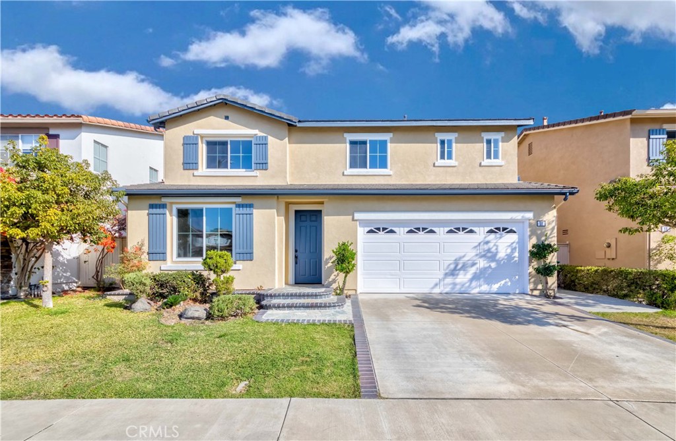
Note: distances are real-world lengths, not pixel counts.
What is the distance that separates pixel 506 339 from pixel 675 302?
6.62 metres

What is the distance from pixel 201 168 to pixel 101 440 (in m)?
9.08

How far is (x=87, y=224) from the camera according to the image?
29.7 feet

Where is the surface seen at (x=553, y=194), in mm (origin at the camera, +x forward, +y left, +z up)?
(10406, -6766, 808)

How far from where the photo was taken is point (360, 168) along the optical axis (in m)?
11.6

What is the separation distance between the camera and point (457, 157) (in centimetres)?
1162

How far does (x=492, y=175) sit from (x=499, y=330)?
6.43 meters

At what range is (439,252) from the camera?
10680 mm

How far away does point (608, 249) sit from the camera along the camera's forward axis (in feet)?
43.0

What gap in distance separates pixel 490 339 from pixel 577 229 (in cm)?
1096

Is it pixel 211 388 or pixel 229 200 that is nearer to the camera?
pixel 211 388

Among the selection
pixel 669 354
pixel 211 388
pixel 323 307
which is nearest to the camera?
pixel 211 388

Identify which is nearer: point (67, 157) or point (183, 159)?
point (67, 157)

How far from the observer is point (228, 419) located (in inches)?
143

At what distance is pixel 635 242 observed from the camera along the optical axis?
12.4m

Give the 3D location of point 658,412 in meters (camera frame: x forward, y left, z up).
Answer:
(3.86, -3.73, -2.24)

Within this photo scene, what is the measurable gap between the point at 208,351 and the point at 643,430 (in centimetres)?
584

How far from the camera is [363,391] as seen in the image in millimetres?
4285

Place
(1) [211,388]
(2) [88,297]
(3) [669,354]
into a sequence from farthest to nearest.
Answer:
1. (2) [88,297]
2. (3) [669,354]
3. (1) [211,388]

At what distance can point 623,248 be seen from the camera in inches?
501

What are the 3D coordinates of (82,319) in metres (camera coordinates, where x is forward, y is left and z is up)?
(7.66, 5.91, -2.29)

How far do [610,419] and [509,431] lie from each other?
1275mm

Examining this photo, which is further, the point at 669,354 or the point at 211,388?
the point at 669,354
